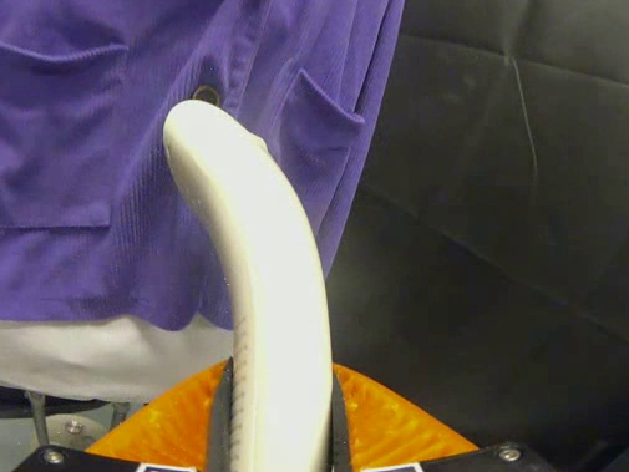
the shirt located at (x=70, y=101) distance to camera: 22 cm.
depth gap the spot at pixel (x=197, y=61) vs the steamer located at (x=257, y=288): 12 cm.
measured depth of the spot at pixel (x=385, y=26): 34 cm.
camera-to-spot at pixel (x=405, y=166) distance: 80 cm.
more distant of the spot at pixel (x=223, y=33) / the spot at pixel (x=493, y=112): The spot at pixel (x=493, y=112).
